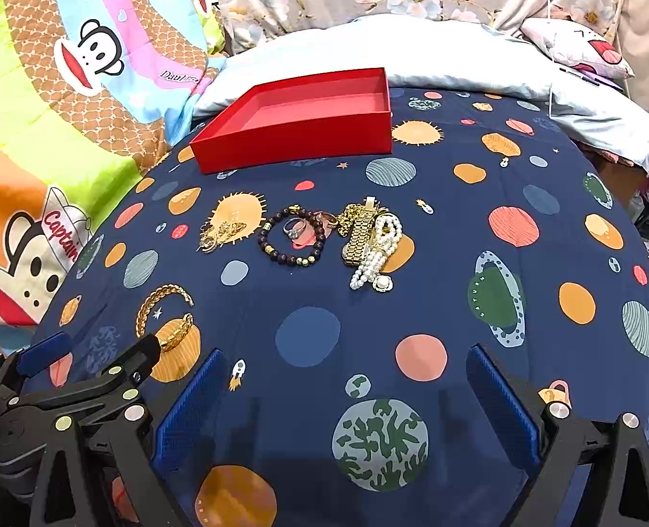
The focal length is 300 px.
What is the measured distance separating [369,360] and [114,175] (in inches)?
18.40

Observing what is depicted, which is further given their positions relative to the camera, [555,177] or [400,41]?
[400,41]

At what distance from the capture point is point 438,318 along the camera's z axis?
0.173 m

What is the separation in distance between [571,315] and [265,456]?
0.215m

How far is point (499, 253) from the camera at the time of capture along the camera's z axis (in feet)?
0.638

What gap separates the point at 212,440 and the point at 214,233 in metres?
0.189

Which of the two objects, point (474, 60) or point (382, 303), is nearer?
point (382, 303)

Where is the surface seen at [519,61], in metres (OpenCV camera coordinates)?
(0.512, -0.557, 0.531)

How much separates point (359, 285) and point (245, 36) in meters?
1.358

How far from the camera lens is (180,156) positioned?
42.5cm

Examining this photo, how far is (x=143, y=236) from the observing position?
0.296m

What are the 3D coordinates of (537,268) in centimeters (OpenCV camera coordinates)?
(15.8, 0.3, 17.9)

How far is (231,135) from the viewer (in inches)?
12.06

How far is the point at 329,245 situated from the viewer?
23.3 cm

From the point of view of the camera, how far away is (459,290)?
0.183m

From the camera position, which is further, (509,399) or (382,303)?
(382,303)

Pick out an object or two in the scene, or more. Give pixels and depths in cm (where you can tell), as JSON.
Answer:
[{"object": "ring", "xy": [293, 227]}, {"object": "white pillow", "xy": [442, 55], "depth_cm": 53.8}, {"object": "gold watch band", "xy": [360, 237]}, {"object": "bangle", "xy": [159, 294]}, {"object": "red open box", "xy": [297, 142], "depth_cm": 30.6}, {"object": "black bead bracelet", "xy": [262, 242]}]

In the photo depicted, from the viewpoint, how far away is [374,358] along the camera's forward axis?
0.544 feet
